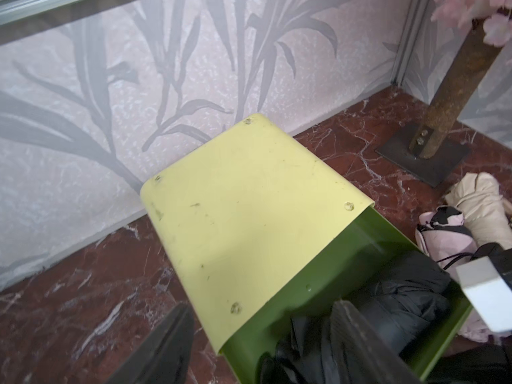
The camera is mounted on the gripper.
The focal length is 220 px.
The folded black umbrella at x=404, y=292 — how far ahead of the fingertips along the approach axis in millimetres? No need to be exact.
Answer: 71 millimeters
do i go right to grab the folded black umbrella at x=404, y=292?
Answer: yep
